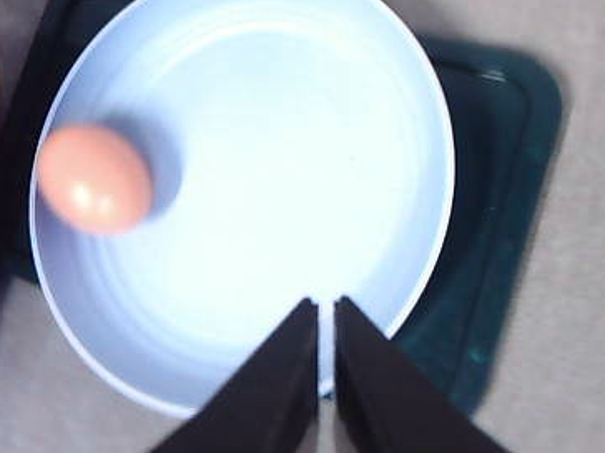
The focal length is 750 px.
(1) Because of the tray at (502, 98), which side of the frame is the safe lane, left or right?
Solution: Left.
(2) Would shoving the egg at (93, 178) rightward bring it closer to the middle of the picture?
Solution: Yes.
